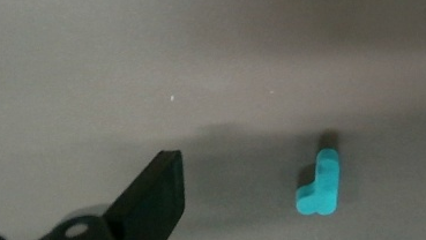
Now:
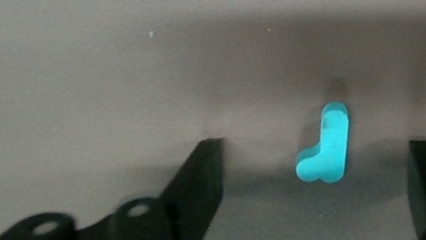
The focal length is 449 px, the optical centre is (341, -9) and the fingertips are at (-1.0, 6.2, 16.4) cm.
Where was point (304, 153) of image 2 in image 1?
[301, 190]
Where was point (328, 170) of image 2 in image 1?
[323, 204]
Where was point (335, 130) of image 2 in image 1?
[328, 175]
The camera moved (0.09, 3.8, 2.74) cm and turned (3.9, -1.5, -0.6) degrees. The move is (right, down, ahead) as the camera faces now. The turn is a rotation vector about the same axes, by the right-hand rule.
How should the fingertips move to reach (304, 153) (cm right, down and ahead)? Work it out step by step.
Same point in image 1: (301, 190)
Lens distortion: small
Corrected for the turn = (301, 190) rotated by (-3.9, 1.5, 0.6) degrees = (309, 227)
Parallax in y = 227 − 153 = 74 px
Pixels from centre = 227 − (-9) = 236 px
Depth = (focal length × move down − pixels from centre × move ahead) ÷ parallax = (449 × 3.8 − 236 × 2.74) ÷ 74 = (1706.2 − 646.64) ÷ 74 = 1059.56 ÷ 74 = 14.3 cm
Right of the camera = (x − centre x) × depth ÷ focal length = (304 − 341) × 14.3 ÷ 449 = -1.2 cm
Down from the camera = (y − centre y) × depth ÷ focal length = (153 − (-9)) × 14.3 ÷ 449 = 5.2 cm
Offset = (right, down, depth) − fingertips = (-1.2, 5.2, 14.3) − (-1.0, 6.2, 16.4) = (-0.2, -1.0, -2.1) cm
Between the fingers? maybe
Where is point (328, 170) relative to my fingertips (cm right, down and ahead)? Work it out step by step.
Same point in image 1: (323, 204)
Lens distortion: small
Corrected for the turn = (323, 204) rotated by (-3.9, 1.5, 0.6) degrees = (332, 242)
Parallax in y = 242 − 170 = 72 px
Pixels from centre = 242 − (-9) = 251 px
Depth = (focal length × move down − pixels from centre × move ahead) ÷ parallax = (449 × 3.8 − 251 × 2.74) ÷ 72 = (1706.2 − 687.74) ÷ 72 = 1018.46 ÷ 72 = 14.1 cm
Right of the camera = (x − centre x) × depth ÷ focal length = (328 − 341) × 14.1 ÷ 449 = -0.4 cm
Down from the camera = (y − centre y) × depth ÷ focal length = (170 − (-9)) × 14.1 ÷ 449 = 5.6 cm
Offset = (right, down, depth) − fingertips = (-0.4, 5.6, 14.1) − (-1.0, 6.2, 16.4) = (0.6, -0.6, -2.3) cm
Between the fingers? yes
